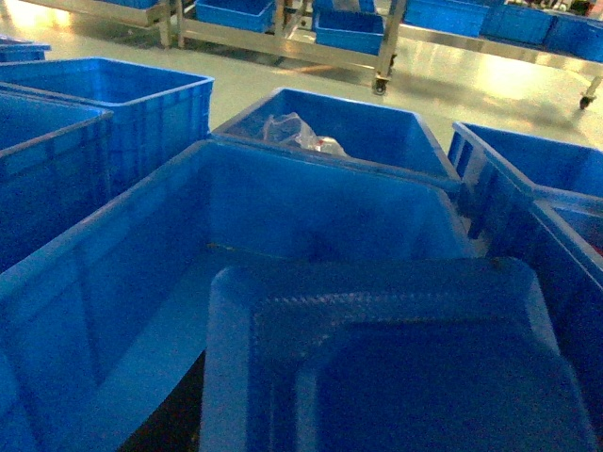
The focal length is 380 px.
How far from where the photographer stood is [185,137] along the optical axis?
0.84 m

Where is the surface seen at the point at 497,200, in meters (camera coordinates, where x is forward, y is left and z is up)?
(0.603, -0.298, 0.058)

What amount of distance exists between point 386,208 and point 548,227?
0.19m

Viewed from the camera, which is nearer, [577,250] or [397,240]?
[577,250]

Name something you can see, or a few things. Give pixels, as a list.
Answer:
- clear plastic bag [297,131]
- blue bin [236,235]

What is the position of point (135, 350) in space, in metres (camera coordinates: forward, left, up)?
(0.375, 0.172, -0.113)

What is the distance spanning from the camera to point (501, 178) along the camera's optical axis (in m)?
0.59

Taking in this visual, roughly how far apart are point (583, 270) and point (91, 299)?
446 mm

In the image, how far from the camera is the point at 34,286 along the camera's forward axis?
0.23m

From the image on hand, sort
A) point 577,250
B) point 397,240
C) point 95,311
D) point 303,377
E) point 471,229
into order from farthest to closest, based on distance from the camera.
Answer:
point 471,229
point 397,240
point 577,250
point 95,311
point 303,377

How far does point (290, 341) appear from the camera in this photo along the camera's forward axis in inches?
4.91

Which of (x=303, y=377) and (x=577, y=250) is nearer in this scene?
(x=303, y=377)

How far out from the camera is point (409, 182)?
0.48 m

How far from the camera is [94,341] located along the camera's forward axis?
1.019 ft

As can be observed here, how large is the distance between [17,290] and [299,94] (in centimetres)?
79.5

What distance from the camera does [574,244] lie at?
39.2 centimetres

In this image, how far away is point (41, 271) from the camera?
23.7cm

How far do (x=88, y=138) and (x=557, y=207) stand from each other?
2.012 ft
